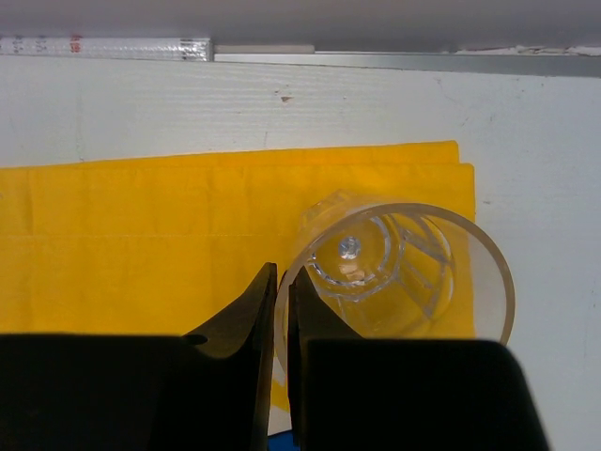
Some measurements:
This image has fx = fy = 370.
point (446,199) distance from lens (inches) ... 8.9
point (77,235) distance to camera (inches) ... 8.9
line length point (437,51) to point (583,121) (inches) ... 4.0
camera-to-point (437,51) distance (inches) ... 9.5
